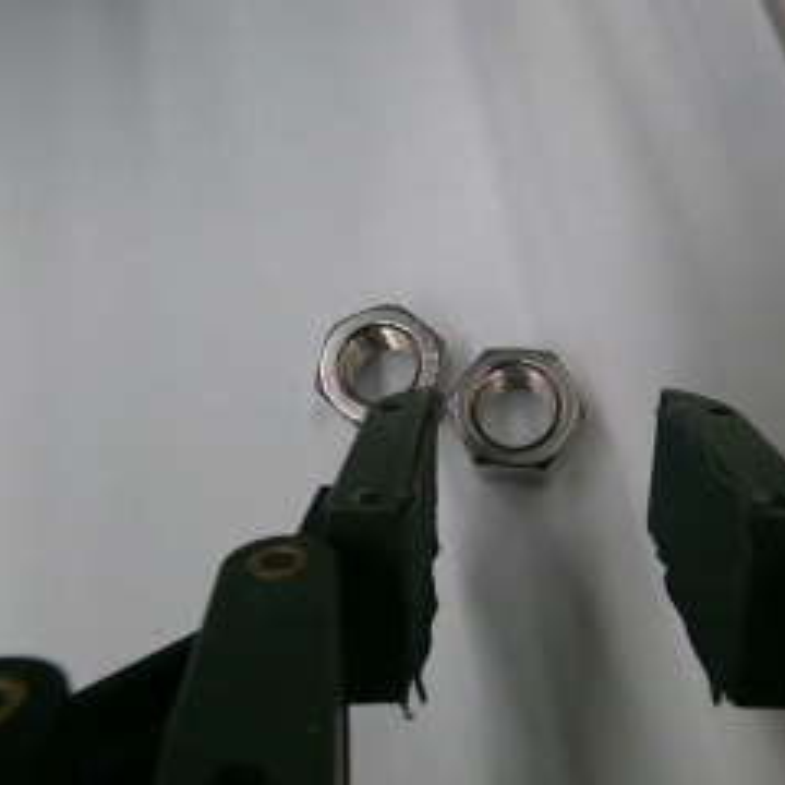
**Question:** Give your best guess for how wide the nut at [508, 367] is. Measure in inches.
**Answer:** About 0.9 inches.

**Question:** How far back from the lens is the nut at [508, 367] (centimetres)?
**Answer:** About 12.7 centimetres.

